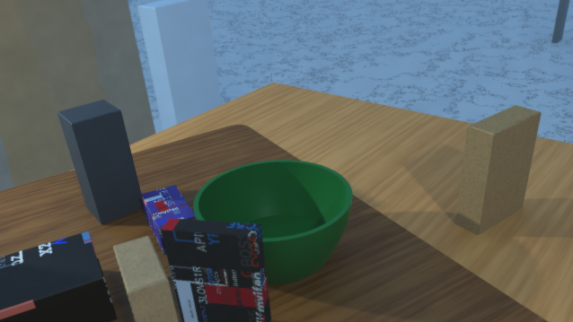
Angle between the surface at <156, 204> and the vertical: 90°
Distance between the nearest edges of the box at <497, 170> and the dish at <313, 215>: 8.4 centimetres
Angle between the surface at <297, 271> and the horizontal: 65°
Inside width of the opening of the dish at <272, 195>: 10.4 centimetres
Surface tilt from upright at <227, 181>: 7°
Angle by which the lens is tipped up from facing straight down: 63°
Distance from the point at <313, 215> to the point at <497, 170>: 13.7 centimetres
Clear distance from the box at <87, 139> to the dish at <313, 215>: 8.3 centimetres
